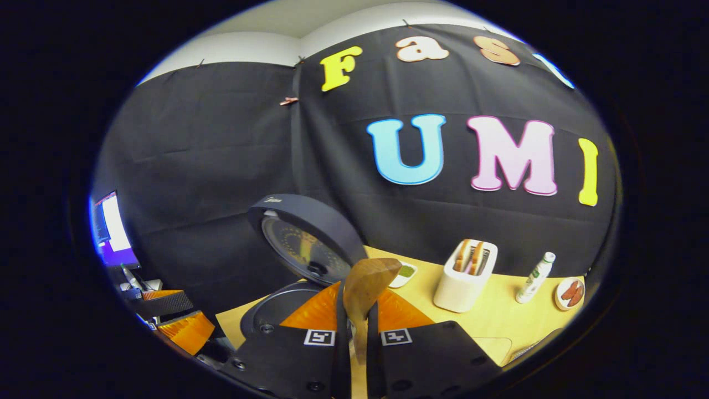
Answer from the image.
(1) Find the distance between the point at 332,101 and the camera. No need to be exact.
Solution: Around 30 inches.
(2) Is the point at 236,137 at less than 53 inches from the camera? (yes/no)
Solution: Yes.
(3) Give me the range from the camera to the point at 236,262. No need to be exact.
Solution: Around 35 inches.
(4) Given 20 inches, is the point at 400,221 nearer the camera than that? (yes/no)
Solution: No.
